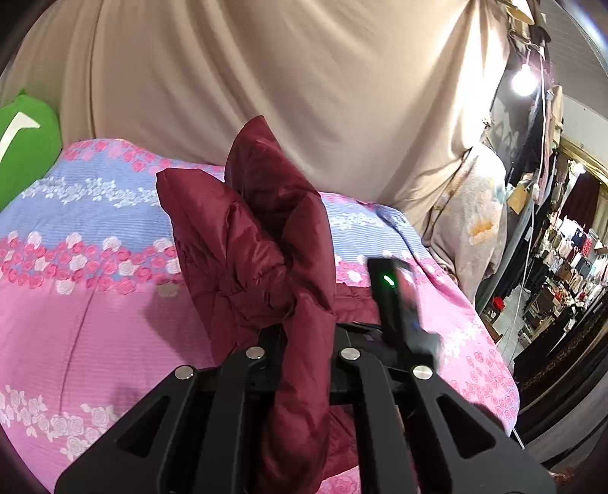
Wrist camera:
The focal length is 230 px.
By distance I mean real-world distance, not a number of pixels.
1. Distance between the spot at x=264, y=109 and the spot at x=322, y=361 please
around 54.1 cm
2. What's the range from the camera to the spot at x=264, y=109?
around 46.7 cm
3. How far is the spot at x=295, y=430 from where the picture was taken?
around 6.0 cm
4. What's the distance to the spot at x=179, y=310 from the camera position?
around 29.6 cm
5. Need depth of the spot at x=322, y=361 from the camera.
around 7.5 cm
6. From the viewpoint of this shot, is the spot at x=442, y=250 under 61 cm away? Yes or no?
no
